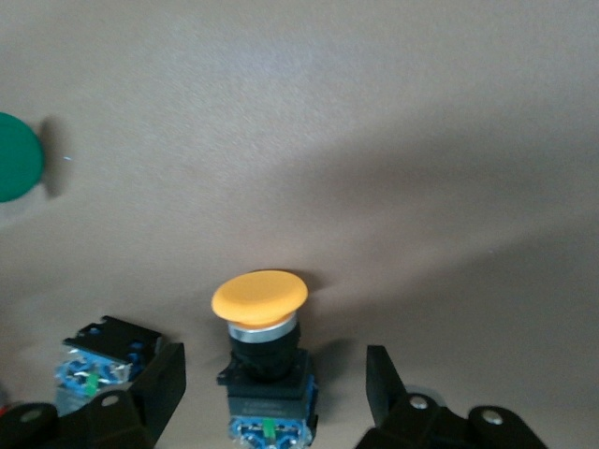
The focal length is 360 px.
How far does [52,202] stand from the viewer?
0.179 meters

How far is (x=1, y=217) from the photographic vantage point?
0.185m

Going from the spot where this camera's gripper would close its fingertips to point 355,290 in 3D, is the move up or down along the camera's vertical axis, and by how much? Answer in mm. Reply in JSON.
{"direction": "up", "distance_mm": 30}

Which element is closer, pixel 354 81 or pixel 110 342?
pixel 354 81

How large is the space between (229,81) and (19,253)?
145 millimetres

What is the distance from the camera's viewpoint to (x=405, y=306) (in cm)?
16.2

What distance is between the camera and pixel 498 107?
138 millimetres

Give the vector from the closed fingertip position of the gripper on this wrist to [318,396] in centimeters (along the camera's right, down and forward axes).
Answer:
(1.9, 2.5, 1.6)

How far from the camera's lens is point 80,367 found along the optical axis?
165 mm

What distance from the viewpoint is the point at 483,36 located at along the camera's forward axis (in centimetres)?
13.4

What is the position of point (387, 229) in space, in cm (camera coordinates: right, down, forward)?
(3.7, 0.2, 15.6)

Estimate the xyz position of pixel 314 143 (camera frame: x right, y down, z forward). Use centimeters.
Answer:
(0.5, -3.5, 15.3)

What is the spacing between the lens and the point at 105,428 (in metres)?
0.097

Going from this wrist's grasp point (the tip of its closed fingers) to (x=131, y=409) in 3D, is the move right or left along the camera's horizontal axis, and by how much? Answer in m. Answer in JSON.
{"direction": "left", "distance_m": 0.040}

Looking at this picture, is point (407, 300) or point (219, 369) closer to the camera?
point (407, 300)

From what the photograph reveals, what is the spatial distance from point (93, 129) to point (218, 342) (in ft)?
0.388

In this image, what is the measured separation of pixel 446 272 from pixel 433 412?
66 mm

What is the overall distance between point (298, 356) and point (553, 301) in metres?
0.112

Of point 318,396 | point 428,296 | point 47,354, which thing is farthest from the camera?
point 47,354

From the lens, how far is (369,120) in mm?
147

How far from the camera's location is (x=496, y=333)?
0.158 meters

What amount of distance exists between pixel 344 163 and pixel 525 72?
7.5cm

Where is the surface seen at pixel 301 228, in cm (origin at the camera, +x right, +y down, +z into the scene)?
(0.0, 0.1, 16.2)

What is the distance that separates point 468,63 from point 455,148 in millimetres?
32

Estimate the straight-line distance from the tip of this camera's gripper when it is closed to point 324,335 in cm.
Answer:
2.4

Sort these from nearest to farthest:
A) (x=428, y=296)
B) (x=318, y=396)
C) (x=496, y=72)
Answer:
(x=496, y=72) → (x=428, y=296) → (x=318, y=396)
